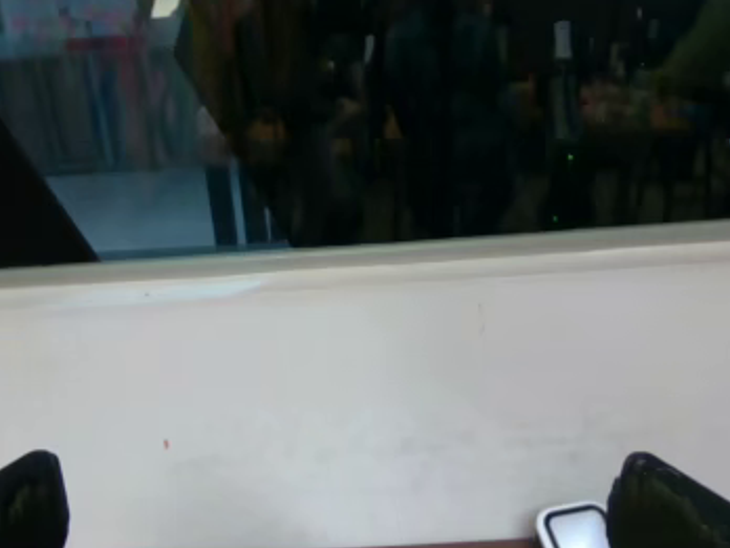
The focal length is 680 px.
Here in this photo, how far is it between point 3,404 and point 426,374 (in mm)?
477

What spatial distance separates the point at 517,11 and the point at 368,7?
14.2cm

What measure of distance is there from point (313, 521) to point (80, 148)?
50.6cm

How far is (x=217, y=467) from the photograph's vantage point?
79.2 centimetres

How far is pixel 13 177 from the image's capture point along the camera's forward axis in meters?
0.69

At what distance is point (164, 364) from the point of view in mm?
735

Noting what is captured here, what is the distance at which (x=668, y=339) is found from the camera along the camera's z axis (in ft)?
2.46

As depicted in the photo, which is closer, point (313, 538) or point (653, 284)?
point (653, 284)

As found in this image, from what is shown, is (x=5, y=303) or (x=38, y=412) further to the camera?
(x=38, y=412)

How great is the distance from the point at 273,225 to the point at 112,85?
0.703 feet

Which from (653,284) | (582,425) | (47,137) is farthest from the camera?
(582,425)

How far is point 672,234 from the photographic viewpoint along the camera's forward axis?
0.73 m

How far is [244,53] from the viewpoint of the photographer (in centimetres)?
64.8

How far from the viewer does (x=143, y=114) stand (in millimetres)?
667

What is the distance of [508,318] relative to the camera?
727 mm

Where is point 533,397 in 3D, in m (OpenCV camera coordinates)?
(0.185, 0.136, 0.768)

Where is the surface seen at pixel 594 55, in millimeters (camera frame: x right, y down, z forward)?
(223, -213, 667)

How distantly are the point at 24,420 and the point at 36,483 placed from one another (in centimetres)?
76.6

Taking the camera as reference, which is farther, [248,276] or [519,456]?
[519,456]

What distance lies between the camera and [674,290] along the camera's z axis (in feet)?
2.38

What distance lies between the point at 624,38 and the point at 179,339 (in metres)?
0.54

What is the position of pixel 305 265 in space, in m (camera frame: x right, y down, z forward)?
(-0.063, -0.009, 0.708)

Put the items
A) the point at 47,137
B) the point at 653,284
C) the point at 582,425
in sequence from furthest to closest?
the point at 582,425, the point at 653,284, the point at 47,137
